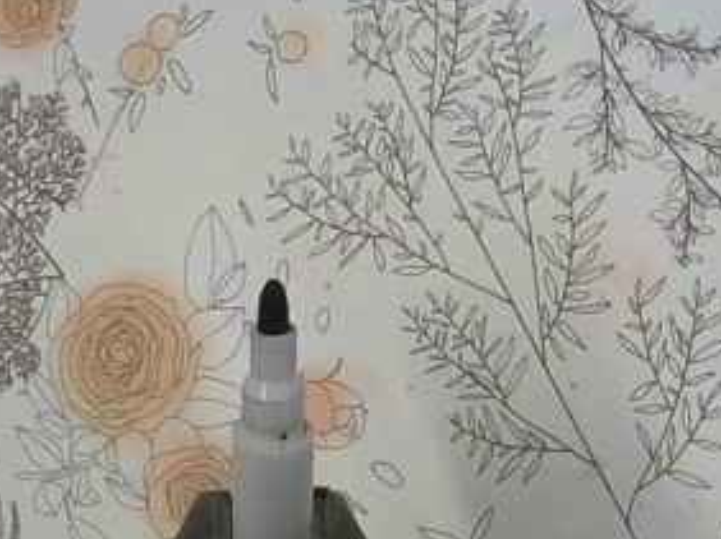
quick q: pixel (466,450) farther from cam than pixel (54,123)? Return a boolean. False
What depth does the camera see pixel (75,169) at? About 0.267 meters.
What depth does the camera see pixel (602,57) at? About 0.234 meters.
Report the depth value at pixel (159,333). About 0.251 meters.
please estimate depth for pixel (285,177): About 0.250 meters.
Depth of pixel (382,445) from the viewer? About 0.230 meters.
